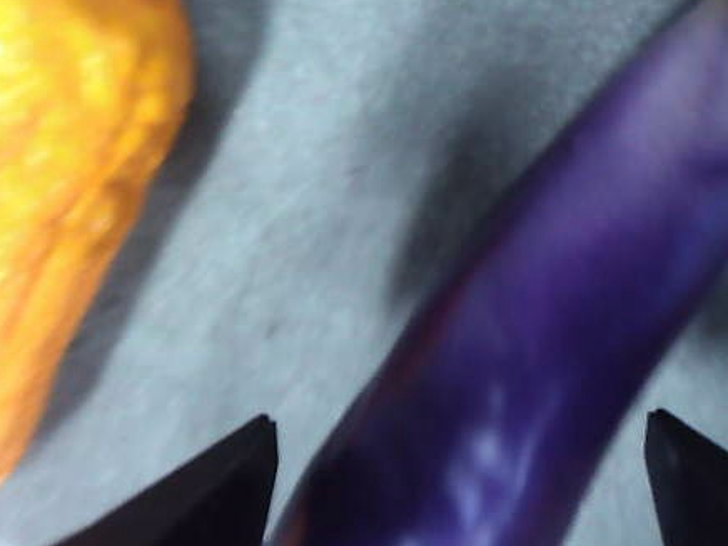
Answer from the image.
Q1. how far away is the corn cob from the camera in this shot
Measure in cm.
A1. 12.1

Q2. What's the lateral misalignment of the corn cob relative to the jaws? Measure in cm. Count right as positive.
A2. -7.2

Q3. depth from camera for the eggplant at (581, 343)
Measure in cm.
A3. 11.8

Q4. Verify: TCP axis passes within 1cm of the eggplant.
A4. no

